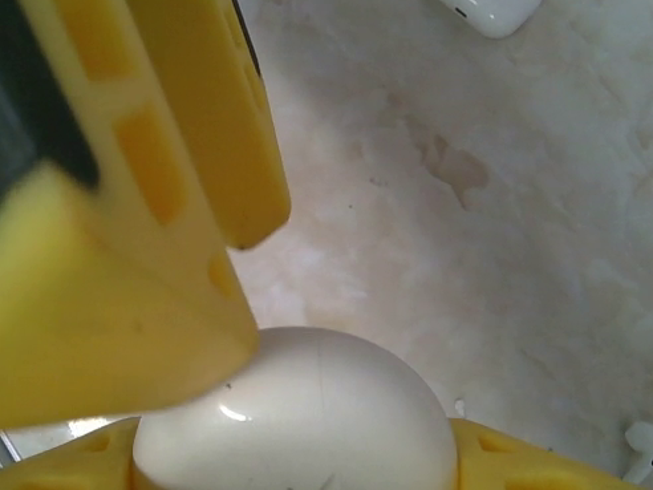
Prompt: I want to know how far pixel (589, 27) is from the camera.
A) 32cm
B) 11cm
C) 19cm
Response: A)

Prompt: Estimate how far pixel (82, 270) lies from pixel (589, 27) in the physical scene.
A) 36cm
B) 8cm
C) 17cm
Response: A)

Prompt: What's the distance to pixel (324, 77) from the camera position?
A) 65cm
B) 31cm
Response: B)

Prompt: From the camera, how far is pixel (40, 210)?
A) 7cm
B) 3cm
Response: B)

